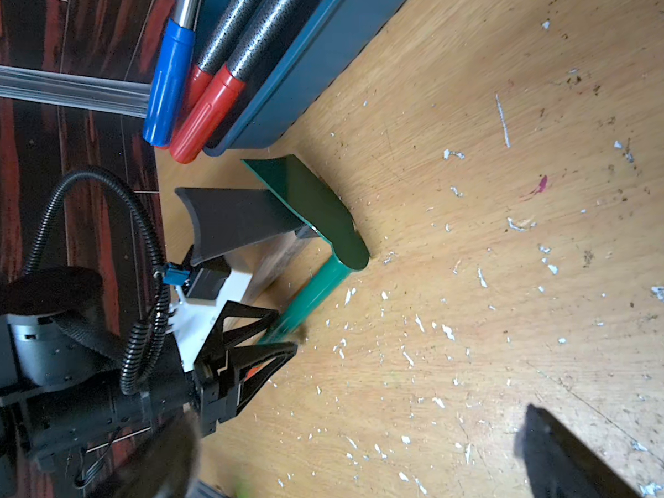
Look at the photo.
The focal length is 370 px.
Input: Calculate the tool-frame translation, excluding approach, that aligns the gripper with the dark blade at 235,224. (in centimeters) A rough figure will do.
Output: 9 centimetres to the left, then 4 centimetres down
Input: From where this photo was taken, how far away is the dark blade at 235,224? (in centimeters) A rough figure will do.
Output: approximately 29 centimetres
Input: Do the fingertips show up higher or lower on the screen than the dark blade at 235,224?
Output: lower
